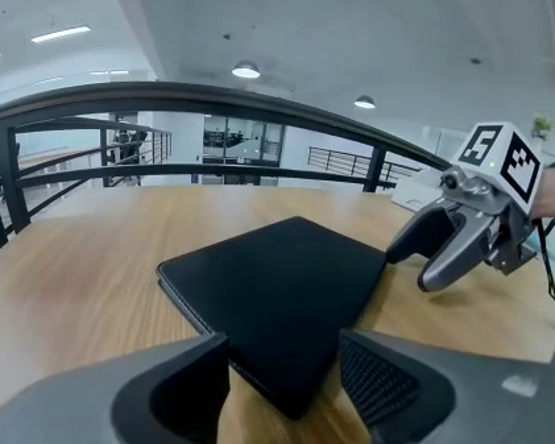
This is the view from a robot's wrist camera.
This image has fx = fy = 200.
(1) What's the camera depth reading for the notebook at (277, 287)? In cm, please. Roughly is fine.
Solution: ~13 cm.
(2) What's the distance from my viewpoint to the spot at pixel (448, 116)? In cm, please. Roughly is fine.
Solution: ~395 cm.
